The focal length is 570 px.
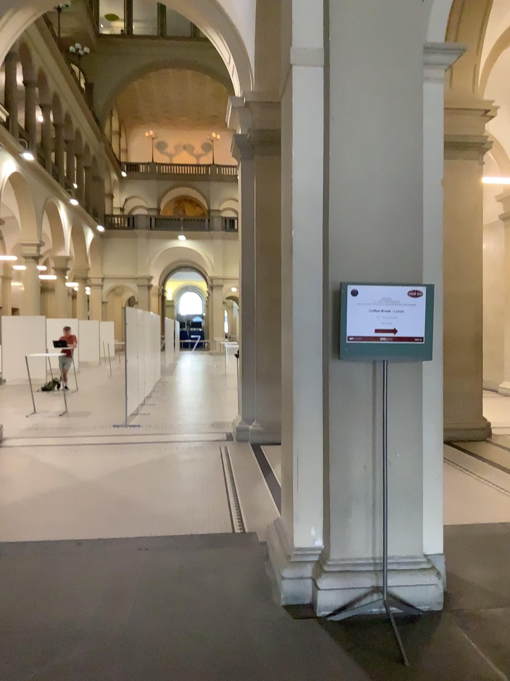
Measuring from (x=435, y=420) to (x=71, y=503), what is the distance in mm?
3017

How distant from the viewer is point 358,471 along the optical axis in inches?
127

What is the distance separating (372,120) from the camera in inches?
127

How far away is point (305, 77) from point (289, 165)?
51 cm

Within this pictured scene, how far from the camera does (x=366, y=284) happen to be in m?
3.16

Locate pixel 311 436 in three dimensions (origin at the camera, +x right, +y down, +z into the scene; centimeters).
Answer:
(33, 60, 331)

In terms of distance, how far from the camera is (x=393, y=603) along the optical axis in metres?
3.12

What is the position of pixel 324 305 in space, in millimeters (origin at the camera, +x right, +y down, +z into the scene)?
(400, -154, 3244)

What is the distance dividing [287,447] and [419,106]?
7.03 ft

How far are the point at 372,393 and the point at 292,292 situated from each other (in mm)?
744

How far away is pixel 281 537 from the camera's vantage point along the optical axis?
3449 millimetres

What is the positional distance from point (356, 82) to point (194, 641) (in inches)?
122

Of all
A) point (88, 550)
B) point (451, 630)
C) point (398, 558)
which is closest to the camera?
point (451, 630)

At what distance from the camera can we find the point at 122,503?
15.5 feet

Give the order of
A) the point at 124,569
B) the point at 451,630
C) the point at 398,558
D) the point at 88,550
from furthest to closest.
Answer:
the point at 88,550 > the point at 124,569 > the point at 398,558 > the point at 451,630

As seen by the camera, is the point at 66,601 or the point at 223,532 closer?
the point at 66,601

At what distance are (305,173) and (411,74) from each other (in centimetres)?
82

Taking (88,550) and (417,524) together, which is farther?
(88,550)

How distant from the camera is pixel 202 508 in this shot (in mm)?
4684

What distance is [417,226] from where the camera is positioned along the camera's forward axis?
3.33 m

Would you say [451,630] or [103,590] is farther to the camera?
[103,590]

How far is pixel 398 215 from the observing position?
3258mm

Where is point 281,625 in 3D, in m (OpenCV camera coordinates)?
(0.15, 1.54, 3.01)
